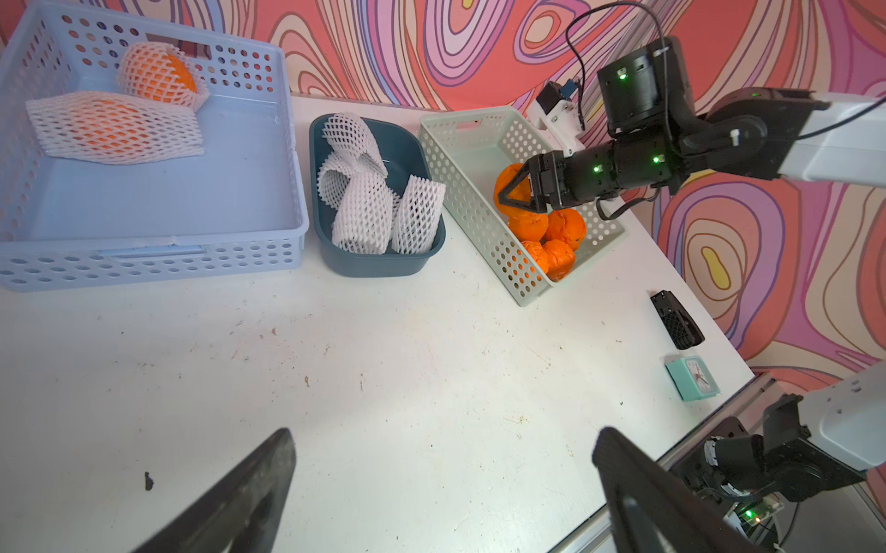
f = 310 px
Suppose you drive the end effector forward by 0.2m. Would you still come up short of the mint basket at x=479, y=239?
1) Yes 2) No
Answer:
1
Please say if the blue basket at x=144, y=264 is on the left or right of the tool.
1) right 2) left
Answer:
2
Do I correct left or right to get aligned with the mint basket at x=479, y=239?
1) left 2) right
Answer:
2
does the tool need to go right to center on the dark teal tub at x=374, y=267
1) Yes 2) No
Answer:
2
